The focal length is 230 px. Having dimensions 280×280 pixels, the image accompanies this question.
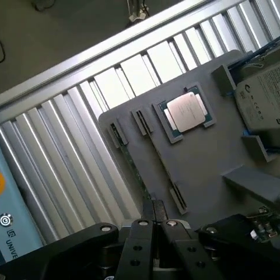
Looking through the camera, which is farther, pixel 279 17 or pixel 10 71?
pixel 10 71

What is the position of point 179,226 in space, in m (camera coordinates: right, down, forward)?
(0.019, 0.042, 0.112)

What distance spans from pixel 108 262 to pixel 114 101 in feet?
0.785

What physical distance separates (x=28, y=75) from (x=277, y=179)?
1.219 meters

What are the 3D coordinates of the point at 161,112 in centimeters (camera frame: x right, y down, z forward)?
(2.8, -3.5, 29.6)

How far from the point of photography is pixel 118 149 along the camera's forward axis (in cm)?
31.4

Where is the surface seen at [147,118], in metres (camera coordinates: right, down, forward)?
(0.009, -0.027, 0.283)

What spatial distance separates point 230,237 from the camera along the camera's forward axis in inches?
3.85

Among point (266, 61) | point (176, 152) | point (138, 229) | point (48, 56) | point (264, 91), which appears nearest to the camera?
point (138, 229)

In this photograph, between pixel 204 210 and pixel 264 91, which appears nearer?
pixel 264 91

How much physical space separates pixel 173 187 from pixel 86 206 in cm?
12.3

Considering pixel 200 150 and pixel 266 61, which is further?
pixel 200 150

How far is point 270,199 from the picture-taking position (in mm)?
198

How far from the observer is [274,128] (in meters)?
0.248

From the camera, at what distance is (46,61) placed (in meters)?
1.147

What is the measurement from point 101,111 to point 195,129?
0.129 m

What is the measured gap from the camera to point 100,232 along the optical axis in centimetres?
9.9

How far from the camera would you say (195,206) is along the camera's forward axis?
31.0cm

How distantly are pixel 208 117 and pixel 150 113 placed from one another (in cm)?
7.4

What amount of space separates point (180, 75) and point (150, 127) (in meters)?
0.086

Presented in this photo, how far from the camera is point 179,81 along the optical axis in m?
0.307

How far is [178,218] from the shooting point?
30.9 cm

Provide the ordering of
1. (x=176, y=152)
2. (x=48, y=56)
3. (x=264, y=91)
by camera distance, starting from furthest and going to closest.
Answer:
(x=48, y=56)
(x=176, y=152)
(x=264, y=91)
